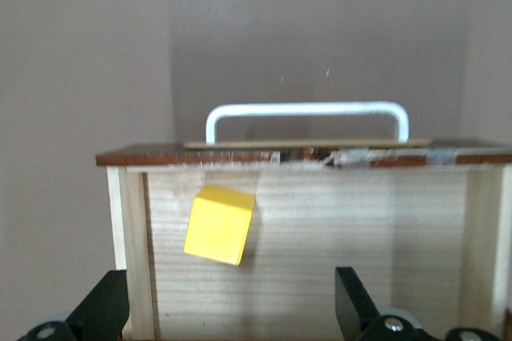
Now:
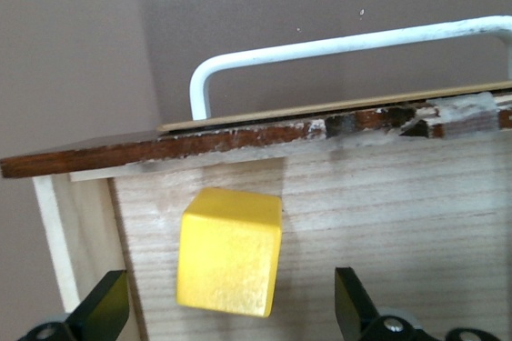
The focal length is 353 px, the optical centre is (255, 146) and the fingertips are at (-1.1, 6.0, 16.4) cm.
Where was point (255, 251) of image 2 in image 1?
[234, 224]
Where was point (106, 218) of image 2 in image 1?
[140, 197]
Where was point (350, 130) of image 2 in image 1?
[296, 159]
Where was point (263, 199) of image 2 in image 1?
[243, 195]
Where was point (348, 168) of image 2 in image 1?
[299, 181]
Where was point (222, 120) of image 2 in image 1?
[224, 145]
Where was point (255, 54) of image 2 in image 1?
[247, 108]
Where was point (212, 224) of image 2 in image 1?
[211, 206]
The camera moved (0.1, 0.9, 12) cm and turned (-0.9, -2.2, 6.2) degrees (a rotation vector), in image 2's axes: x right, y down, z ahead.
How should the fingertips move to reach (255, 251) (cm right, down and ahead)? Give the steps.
In image 1: (234, 224)
Lens distortion: small
With the camera's turn undone = (234, 224) rotated by (0.9, 2.2, -6.2) degrees = (256, 219)
Disparity in y = 219 - 251 = -32 px
Pixels from centre = 219 - 146 = 73 px
Depth = (focal length × move down - pixels from centre × move ahead) / disparity = (353 × 0.9 - 73 × 12) / (-32) = (317.7 - 876) / (-32) = -558.3 / (-32) = 17.4 cm
Right of the camera = (x - centre x) × depth / focal length = (255 - 255) × 17.4 / 353 = 0.0 cm
Down from the camera = (y - centre y) × depth / focal length = (251 - 146) × 17.4 / 353 = 5.2 cm
From the fingertips = (right, down, depth) - fingertips = (0.0, 5.2, 17.4) - (-1.1, 6.0, 16.4) = (1.1, -0.8, 1.0) cm
Between the fingers? maybe
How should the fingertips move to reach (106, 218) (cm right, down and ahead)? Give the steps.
In image 1: (140, 197)
Lens distortion: small
With the camera's turn undone = (140, 197) rotated by (0.9, 2.2, -6.2) degrees = (161, 202)
Disparity in x = 161 - 106 = 55 px
Pixels from centre = 161 - 255 = -94 px
Depth = (focal length × move right - pixels from centre × move ahead) / disparity = (353 × 0.1 - (-94) × 12) / 55 = (35.3 - (-1128)) / 55 = 1163.3 / 55 = 21.2 cm
Right of the camera = (x - centre x) × depth / focal length = (106 - 255) × 21.2 / 353 = -8.9 cm
Down from the camera = (y - centre y) × depth / focal length = (218 - 146) × 21.2 / 353 = 4.3 cm
From the fingertips = (right, down, depth) - fingertips = (-8.9, 4.3, 21.2) - (-1.1, 6.0, 16.4) = (-7.8, -1.7, 4.8) cm
Between the fingers? no
